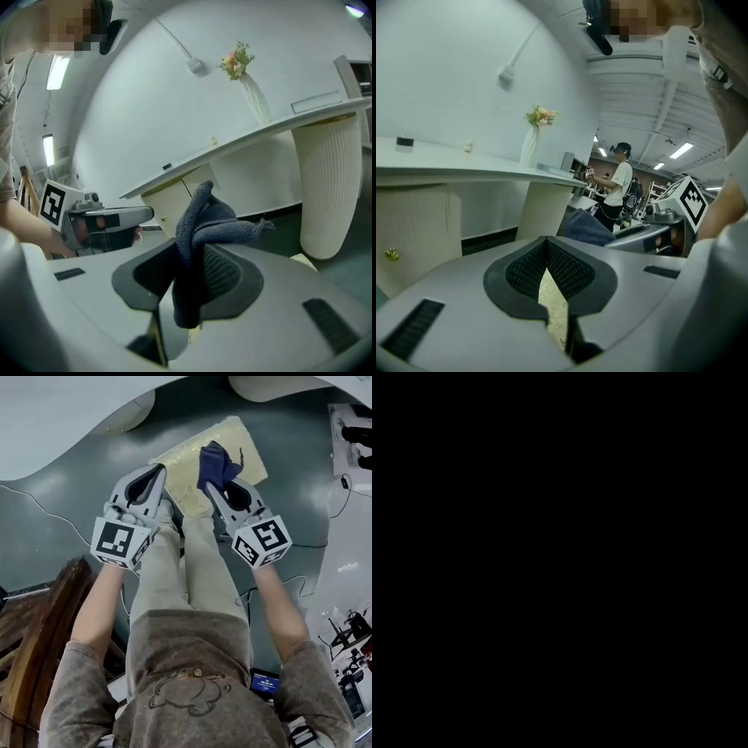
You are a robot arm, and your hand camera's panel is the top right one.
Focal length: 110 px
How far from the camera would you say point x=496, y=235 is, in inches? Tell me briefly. Point x=496, y=235 sits 33.5 in from the camera.
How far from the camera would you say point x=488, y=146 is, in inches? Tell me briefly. Point x=488, y=146 sits 22.4 in from the camera.
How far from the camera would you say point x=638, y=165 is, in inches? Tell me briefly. Point x=638, y=165 sits 200.1 in from the camera.
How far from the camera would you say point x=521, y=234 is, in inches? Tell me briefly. Point x=521, y=234 sits 26.8 in from the camera.
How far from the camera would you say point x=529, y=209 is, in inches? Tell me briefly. Point x=529, y=209 sits 24.9 in from the camera.
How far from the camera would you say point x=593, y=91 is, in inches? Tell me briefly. Point x=593, y=91 sits 60.1 in from the camera.
